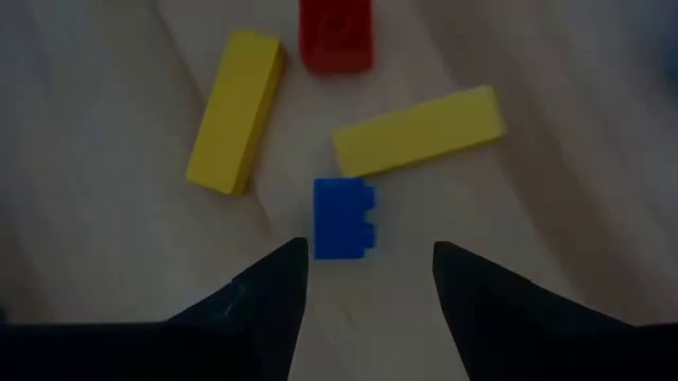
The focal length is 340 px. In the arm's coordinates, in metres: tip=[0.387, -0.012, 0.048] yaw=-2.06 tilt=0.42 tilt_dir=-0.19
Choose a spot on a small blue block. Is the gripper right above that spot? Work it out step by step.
Small blue block: at (343, 216)
Spot straight below the gripper: (379, 240)
Gap right in the image ~ -0.014 m
Gap up in the image ~ 0.009 m
Image right, in the arm's axes = (cos(yaw), sin(yaw)) = (cos(-2.06), sin(-2.06)) = (-0.470, -0.883)
Image up, in the arm's axes = (-sin(yaw), cos(yaw)) = (0.883, -0.470)
Move = gap right * image right + gap up * image up = -0.014 * (-0.470, -0.883) + 0.009 * (0.883, -0.470) = (0.015, 0.008) m
New position = tip + move = (0.387, -0.012) + (0.015, 0.008) = (0.402, -0.004) m
Length of the move = sqrt(0.015**2 + 0.008**2) = 0.017 m
Lined up (within 0.02 m)? 0.017 < 0.02, so yes
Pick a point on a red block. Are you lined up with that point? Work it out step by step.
Red block: at (334, 34)
Spot straight below the gripper: (379, 240)
Gap right in the image ~ -0.019 m
Gap up in the image ~ 0.087 m
Image right, in the arm's axes = (cos(yaw), sin(yaw)) = (cos(-2.06), sin(-2.06)) = (-0.470, -0.883)
Image up, in the arm's axes = (-sin(yaw), cos(yaw)) = (0.883, -0.470)
Move = gap right * image right + gap up * image up = -0.019 * (-0.470, -0.883) + 0.087 * (0.883, -0.470) = (0.086, -0.024) m
New position = tip + move = (0.387, -0.012) + (0.086, -0.024) = (0.473, -0.036) m
Length of the move = sqrt(0.086**2 + (-0.024)**2) = 0.089 m
Lined up (within 0.02 m)? 0.089 >= 0.02, so no
